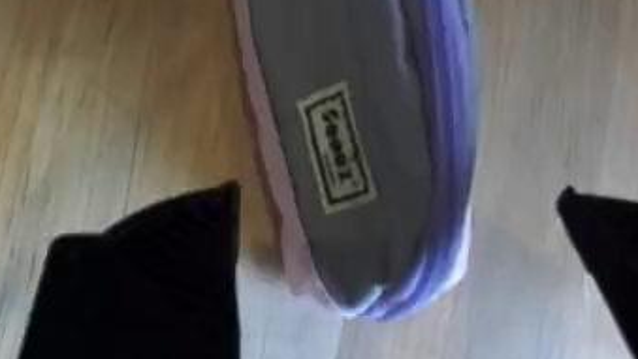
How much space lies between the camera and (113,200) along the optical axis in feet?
0.870

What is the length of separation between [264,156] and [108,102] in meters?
0.072

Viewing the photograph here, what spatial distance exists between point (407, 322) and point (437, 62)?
0.126 meters

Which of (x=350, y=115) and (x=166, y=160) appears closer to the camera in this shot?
(x=350, y=115)

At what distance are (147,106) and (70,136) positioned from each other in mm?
33

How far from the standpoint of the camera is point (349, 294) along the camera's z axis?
0.690ft

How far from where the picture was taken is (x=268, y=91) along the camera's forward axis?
24.2 cm

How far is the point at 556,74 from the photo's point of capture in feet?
0.986

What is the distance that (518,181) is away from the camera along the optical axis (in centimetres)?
29.0

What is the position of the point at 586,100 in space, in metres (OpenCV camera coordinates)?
(0.111, -0.033, 0.301)

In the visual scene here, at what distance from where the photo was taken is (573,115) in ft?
0.980

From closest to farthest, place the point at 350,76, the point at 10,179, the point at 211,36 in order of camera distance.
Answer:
the point at 350,76, the point at 10,179, the point at 211,36

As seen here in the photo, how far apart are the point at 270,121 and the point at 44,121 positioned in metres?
0.096

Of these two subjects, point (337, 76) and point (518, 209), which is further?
point (518, 209)

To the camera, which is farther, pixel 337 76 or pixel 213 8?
pixel 213 8

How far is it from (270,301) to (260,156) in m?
0.057

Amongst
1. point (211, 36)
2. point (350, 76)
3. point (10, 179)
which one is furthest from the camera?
point (211, 36)

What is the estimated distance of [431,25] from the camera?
183mm

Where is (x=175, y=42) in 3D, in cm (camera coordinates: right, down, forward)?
(-5.9, -5.7, 27.9)

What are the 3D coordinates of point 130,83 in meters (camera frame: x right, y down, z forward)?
(-0.077, -0.039, 0.273)

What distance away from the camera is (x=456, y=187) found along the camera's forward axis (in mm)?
186

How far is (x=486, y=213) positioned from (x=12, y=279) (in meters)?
0.190

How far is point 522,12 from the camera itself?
0.303m
